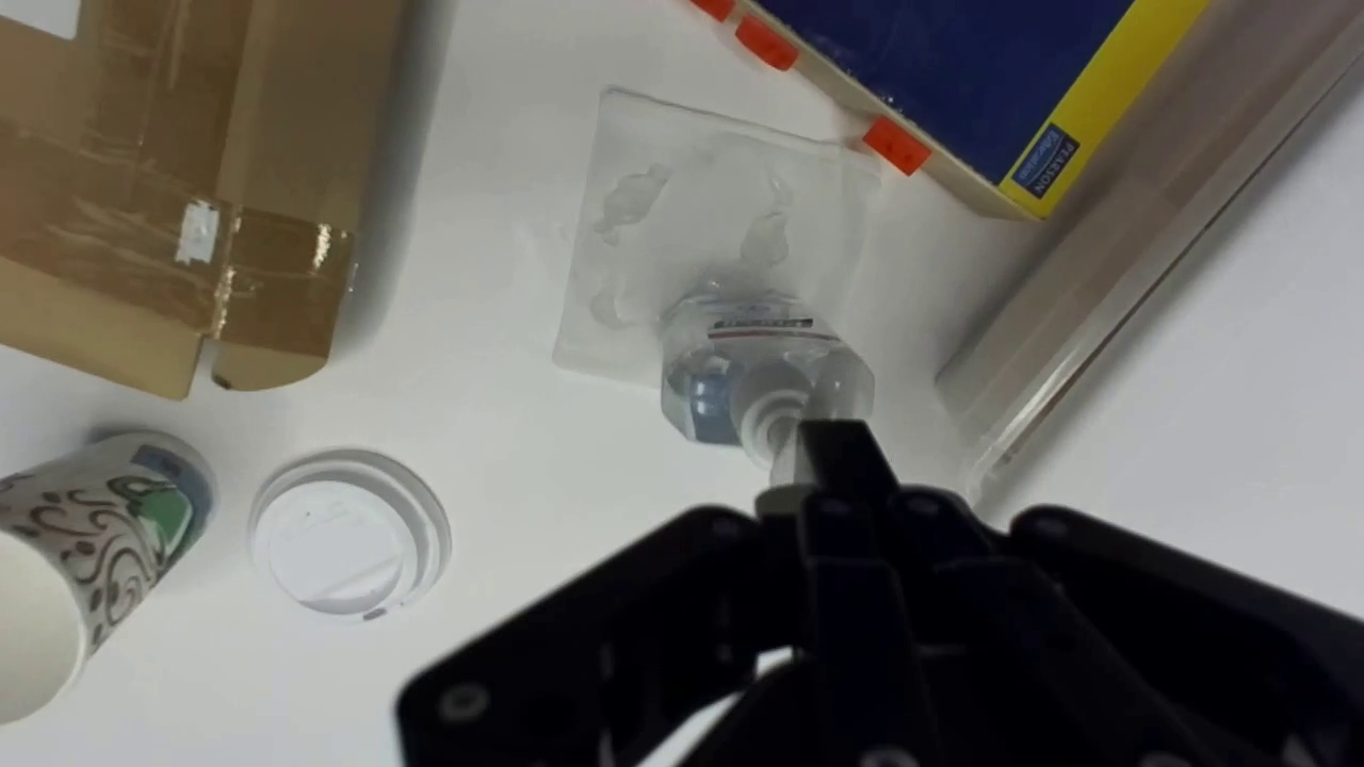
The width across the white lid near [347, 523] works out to 8.5 cm.
